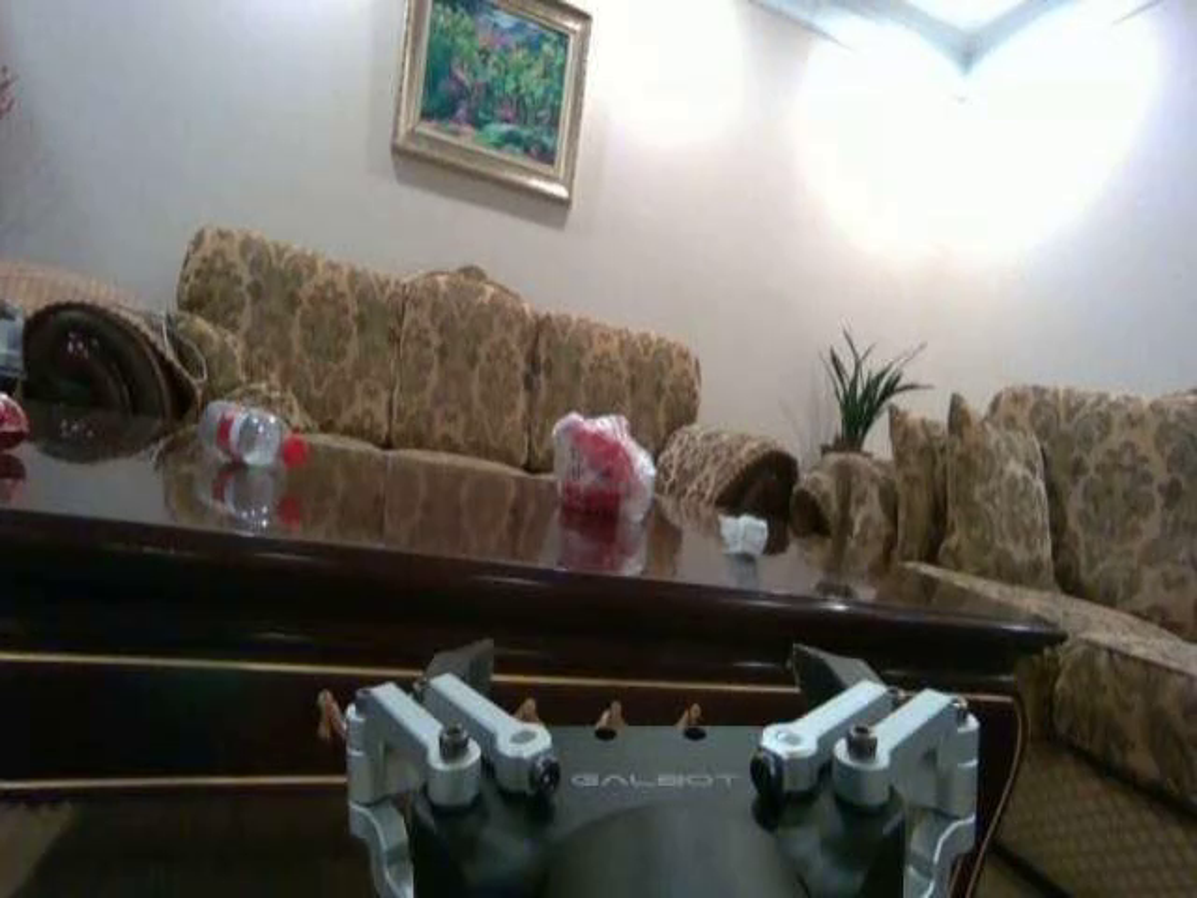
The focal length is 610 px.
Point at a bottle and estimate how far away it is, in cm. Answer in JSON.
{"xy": [244, 434], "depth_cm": 90.0}
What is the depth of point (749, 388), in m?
3.220
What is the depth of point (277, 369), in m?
2.191
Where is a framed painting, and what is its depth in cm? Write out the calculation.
Position in the image: (492, 79)
Endpoints: (401, 84), (579, 103)
Size in the image = √((579 − 401)² + (103 − 84)²) = 179 px
Actual size ≈ 78.4 cm
Depth = focal length × actual size ÷ size in the image = 610 × 78.4 ÷ 179 = 267.2 cm
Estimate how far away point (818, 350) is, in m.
3.341
